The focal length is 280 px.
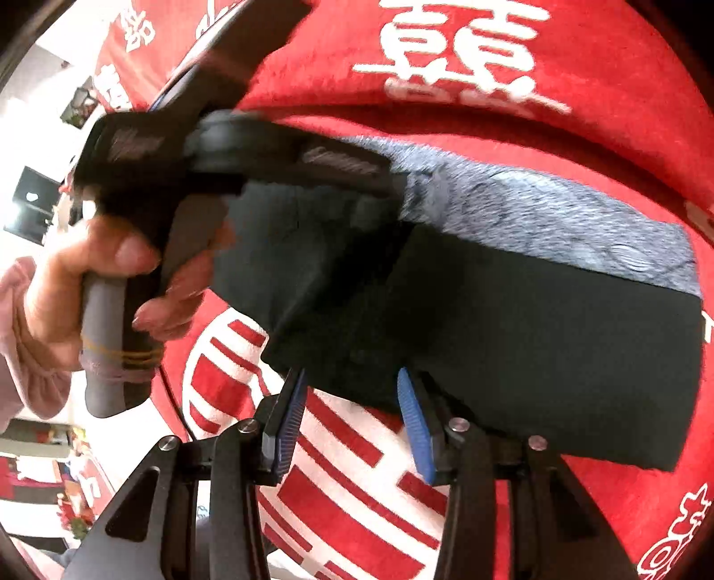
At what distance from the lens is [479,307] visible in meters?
0.135

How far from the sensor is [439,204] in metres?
0.160

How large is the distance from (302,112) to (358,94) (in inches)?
4.67

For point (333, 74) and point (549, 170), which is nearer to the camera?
point (549, 170)

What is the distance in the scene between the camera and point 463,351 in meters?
0.131

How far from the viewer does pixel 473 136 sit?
21.9 cm

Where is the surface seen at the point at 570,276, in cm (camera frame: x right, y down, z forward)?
(12.2, -1.5, 11.6)

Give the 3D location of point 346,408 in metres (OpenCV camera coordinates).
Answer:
(-0.003, 0.072, 0.178)

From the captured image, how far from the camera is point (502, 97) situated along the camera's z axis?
0.512ft

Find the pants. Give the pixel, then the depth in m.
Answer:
(513, 321), 0.124 m

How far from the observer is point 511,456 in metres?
0.063

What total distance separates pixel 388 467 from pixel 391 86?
32.7cm

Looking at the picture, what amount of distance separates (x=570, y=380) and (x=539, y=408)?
0.022 meters

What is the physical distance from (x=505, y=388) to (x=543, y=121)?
22.5 centimetres

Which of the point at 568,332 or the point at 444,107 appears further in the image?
the point at 444,107

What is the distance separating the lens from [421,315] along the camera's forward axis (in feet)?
0.487

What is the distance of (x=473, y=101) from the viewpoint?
0.591 ft

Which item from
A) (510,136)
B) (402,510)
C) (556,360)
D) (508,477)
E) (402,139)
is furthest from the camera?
(402,139)
